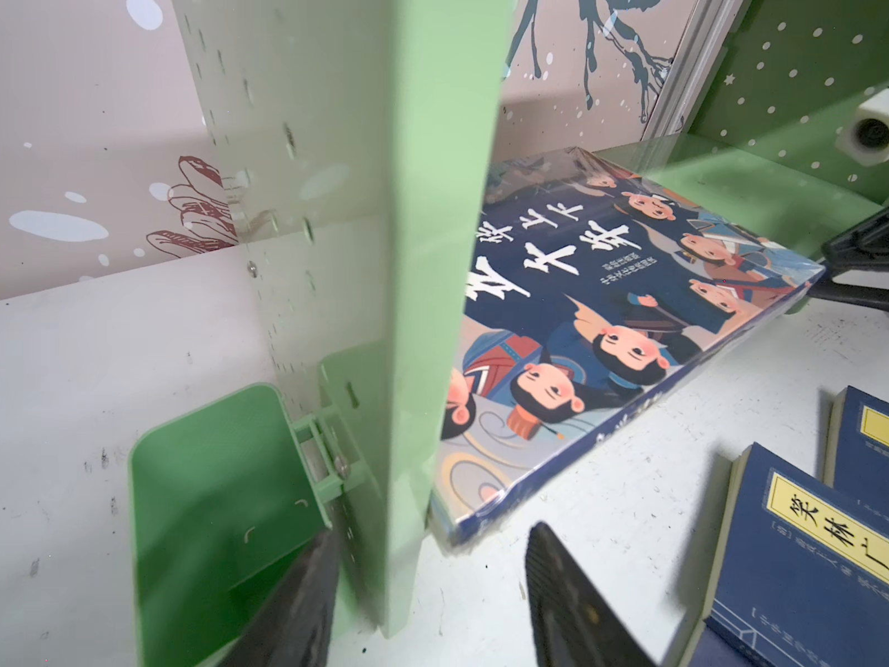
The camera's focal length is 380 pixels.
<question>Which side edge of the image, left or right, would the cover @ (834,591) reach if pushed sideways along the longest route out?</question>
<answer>left</answer>
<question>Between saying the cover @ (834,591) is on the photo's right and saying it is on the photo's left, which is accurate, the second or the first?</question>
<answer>the first</answer>
